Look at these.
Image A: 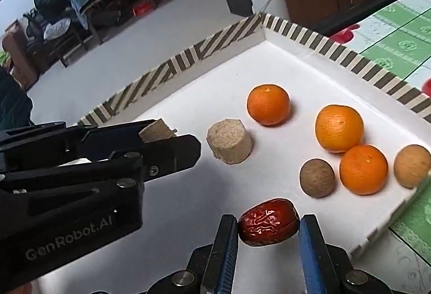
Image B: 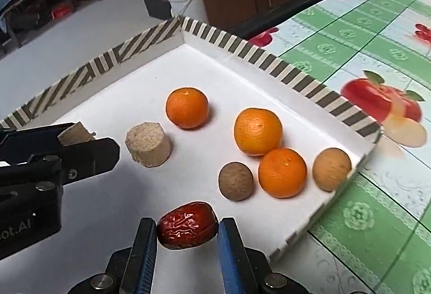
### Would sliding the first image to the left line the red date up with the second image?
Yes.

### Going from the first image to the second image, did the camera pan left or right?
Right.

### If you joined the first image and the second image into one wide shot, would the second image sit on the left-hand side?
No.

